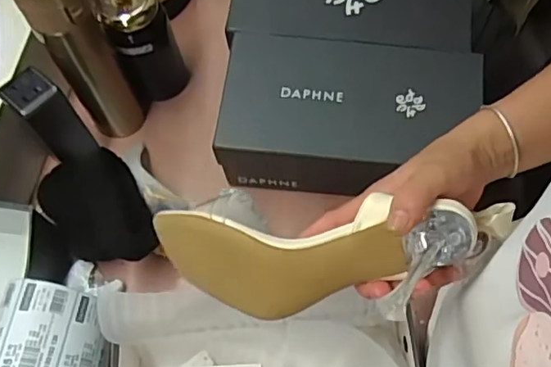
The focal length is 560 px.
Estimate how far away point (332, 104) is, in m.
0.623
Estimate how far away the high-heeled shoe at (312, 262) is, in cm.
37.6
